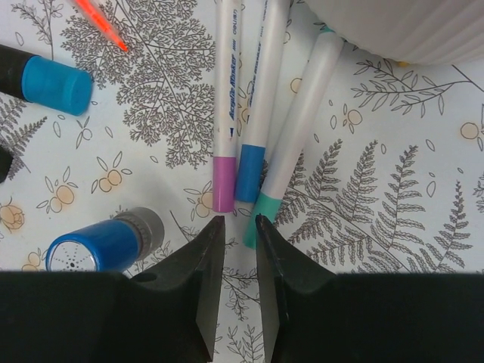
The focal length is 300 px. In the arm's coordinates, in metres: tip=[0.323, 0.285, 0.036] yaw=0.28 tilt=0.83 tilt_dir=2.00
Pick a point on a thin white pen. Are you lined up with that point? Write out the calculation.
Thin white pen: at (265, 45)
Where the gripper would land if lowered vertically: (245, 216)
Offset right in the image: about 0.012 m
Offset up in the image: about 0.091 m
Image right, in the arm's axes = (cos(yaw), sin(yaw)) = (cos(0.28), sin(0.28)) = (0.961, 0.276)
Image up, in the arm's axes = (-sin(yaw), cos(yaw)) = (-0.276, 0.961)
Move = offset right * image right + offset up * image up = 0.012 * (0.961, 0.276) + 0.091 * (-0.276, 0.961) = (-0.014, 0.091) m
Goal = tip + move = (0.323, 0.285) + (-0.014, 0.091) = (0.309, 0.376) m
Distance to move = sqrt((-0.014)^2 + 0.091^2) = 0.092 m
Lined up (within 0.02 m)? 0.092 >= 0.02, so no
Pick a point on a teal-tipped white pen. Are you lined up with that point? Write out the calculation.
Teal-tipped white pen: at (318, 71)
Where the gripper would land if lowered vertically: (245, 216)
Offset right in the image: about 0.039 m
Offset up in the image: about 0.078 m
Image right, in the arm's axes = (cos(yaw), sin(yaw)) = (cos(0.28), sin(0.28)) = (0.961, 0.276)
Image up, in the arm's axes = (-sin(yaw), cos(yaw)) = (-0.276, 0.961)
Move = offset right * image right + offset up * image up = 0.039 * (0.961, 0.276) + 0.078 * (-0.276, 0.961) = (0.016, 0.086) m
Goal = tip + move = (0.323, 0.285) + (0.016, 0.086) = (0.339, 0.371) m
Distance to move = sqrt(0.016^2 + 0.086^2) = 0.087 m
Lined up (within 0.02 m)? 0.087 >= 0.02, so no
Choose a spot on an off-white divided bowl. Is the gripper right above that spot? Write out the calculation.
Off-white divided bowl: at (424, 32)
Where the gripper would land if lowered vertically: (245, 216)
Offset right in the image: about 0.069 m
Offset up in the image: about 0.072 m
Image right, in the arm's axes = (cos(yaw), sin(yaw)) = (cos(0.28), sin(0.28)) = (0.961, 0.276)
Image up, in the arm's axes = (-sin(yaw), cos(yaw)) = (-0.276, 0.961)
Move = offset right * image right + offset up * image up = 0.069 * (0.961, 0.276) + 0.072 * (-0.276, 0.961) = (0.046, 0.088) m
Goal = tip + move = (0.323, 0.285) + (0.046, 0.088) = (0.369, 0.373) m
Distance to move = sqrt(0.046^2 + 0.088^2) = 0.099 m
Lined up (within 0.02 m)? 0.099 >= 0.02, so no
